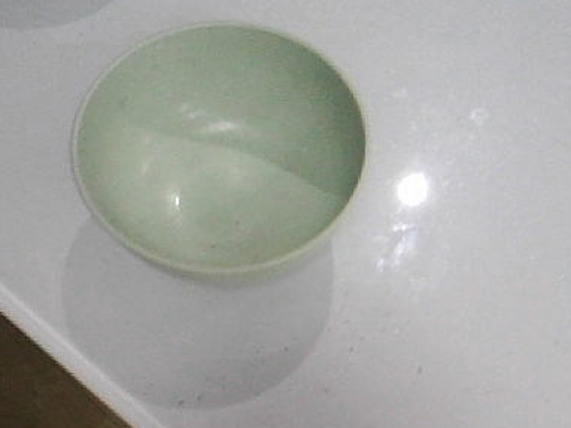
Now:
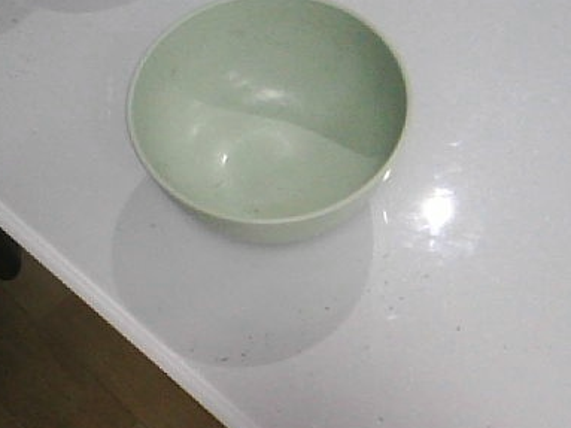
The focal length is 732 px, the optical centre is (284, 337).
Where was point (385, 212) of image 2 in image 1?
[346, 247]
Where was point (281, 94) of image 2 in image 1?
[237, 125]
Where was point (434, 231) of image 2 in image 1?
[396, 267]
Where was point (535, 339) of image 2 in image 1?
[496, 380]
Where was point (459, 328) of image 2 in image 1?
[420, 370]
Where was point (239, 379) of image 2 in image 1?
[195, 425]
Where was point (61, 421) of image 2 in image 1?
[29, 417]
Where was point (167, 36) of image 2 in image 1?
[116, 68]
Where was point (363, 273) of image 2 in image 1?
[322, 312]
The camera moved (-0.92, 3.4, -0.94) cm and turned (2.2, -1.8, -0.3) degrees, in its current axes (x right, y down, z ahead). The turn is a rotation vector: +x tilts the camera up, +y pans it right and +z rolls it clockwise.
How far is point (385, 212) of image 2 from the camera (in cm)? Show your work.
Match in image 1: (346, 247)
Lens distortion: small
Without the rotation = (346, 247) rotated by (-2.2, 1.8, 0.3) degrees = (369, 276)
Parallax in y = 276 - 212 = 64 px
Pixels from centre = 276 - 337 = -61 px
Depth = (focal length * move down - pixels from centre * move ahead) / parallax = (732 * 3.4 - (-61) * (-0.94)) / 64 = (2488.8 - 57.34) / 64 = 2431.46 / 64 = 38.0 cm
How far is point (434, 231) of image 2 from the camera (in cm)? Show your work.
Match in image 1: (396, 267)
Lens distortion: small
Without the rotation = (396, 267) rotated by (-2.2, 1.8, 0.3) degrees = (420, 296)
Parallax in y = 296 - 231 = 65 px
Pixels from centre = 296 - 337 = -41 px
Depth = (focal length * move down - pixels from centre * move ahead) / parallax = (732 * 3.4 - (-41) * (-0.94)) / 65 = (2488.8 - 38.54) / 65 = 2450.26 / 65 = 37.7 cm
